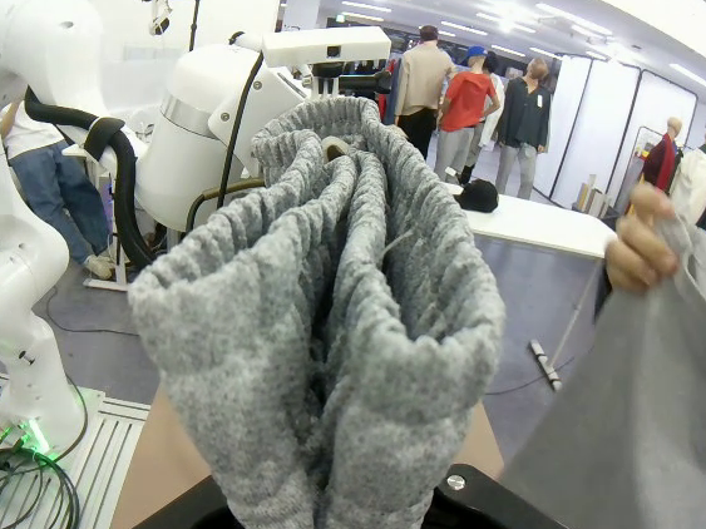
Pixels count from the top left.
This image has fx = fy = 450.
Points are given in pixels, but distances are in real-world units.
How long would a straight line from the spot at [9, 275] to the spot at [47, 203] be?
approximately 211 centimeters

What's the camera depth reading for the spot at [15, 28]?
approximately 36 centimeters

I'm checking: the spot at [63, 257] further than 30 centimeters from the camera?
yes

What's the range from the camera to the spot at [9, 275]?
approximately 53 centimeters

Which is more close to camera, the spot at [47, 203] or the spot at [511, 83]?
the spot at [47, 203]

